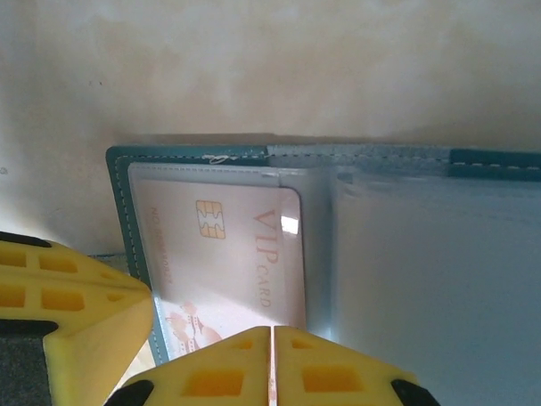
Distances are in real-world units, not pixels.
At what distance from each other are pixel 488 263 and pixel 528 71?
0.134 feet

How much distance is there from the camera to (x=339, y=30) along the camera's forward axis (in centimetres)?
7.7

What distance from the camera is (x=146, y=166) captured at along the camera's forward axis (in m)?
0.106

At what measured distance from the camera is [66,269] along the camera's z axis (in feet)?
0.354

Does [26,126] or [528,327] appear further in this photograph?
[26,126]

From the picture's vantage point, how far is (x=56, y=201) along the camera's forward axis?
14.1 cm

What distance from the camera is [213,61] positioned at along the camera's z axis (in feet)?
0.302

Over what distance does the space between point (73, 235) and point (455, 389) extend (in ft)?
0.480

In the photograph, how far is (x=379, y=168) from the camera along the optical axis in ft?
0.268

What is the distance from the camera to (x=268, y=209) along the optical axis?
91 mm

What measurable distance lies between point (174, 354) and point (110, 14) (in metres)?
0.115

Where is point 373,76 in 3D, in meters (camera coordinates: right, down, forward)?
(0.023, -0.028, 0.077)

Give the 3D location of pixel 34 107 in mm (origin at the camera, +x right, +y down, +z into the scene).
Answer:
(-86, -35, 127)

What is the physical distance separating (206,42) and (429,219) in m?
0.071

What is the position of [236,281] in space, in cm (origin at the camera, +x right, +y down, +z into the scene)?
(-1.0, 2.3, 10.4)

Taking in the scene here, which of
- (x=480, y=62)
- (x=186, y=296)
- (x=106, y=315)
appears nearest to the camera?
(x=480, y=62)

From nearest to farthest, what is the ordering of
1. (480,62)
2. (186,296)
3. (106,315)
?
(480,62)
(106,315)
(186,296)

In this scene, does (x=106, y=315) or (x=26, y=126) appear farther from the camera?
(x=26, y=126)

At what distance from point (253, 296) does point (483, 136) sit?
0.233 feet

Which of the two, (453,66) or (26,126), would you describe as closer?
(453,66)

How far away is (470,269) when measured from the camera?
0.081 metres

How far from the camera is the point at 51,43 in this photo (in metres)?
0.114

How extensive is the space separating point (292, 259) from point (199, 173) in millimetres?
35
